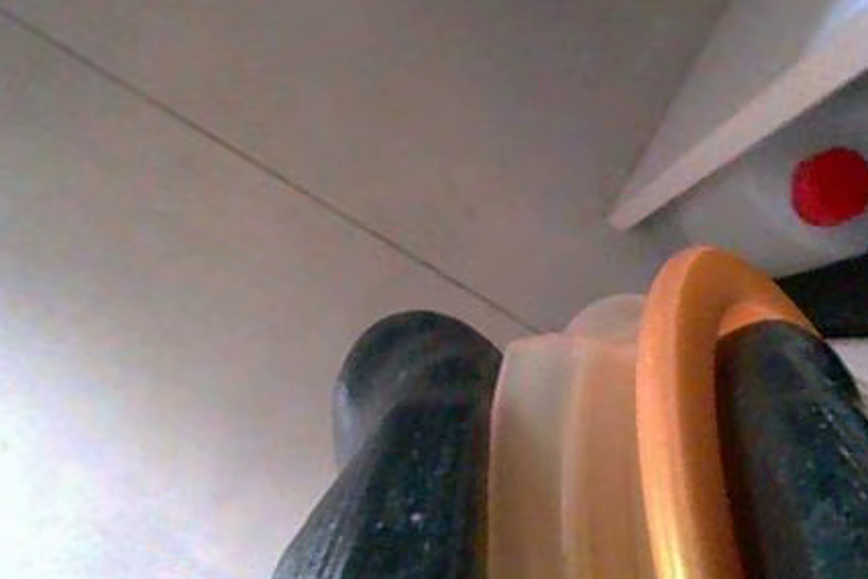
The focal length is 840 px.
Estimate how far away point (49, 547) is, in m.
0.63
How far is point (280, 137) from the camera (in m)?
0.67
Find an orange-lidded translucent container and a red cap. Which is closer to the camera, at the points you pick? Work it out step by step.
Orange-lidded translucent container: at (610, 531), depth ≈ 7.5 cm
Red cap: at (828, 188), depth ≈ 46.5 cm
Compare the depths: 7.5 < 46.5
Closer to the camera: orange-lidded translucent container
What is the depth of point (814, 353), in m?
0.08
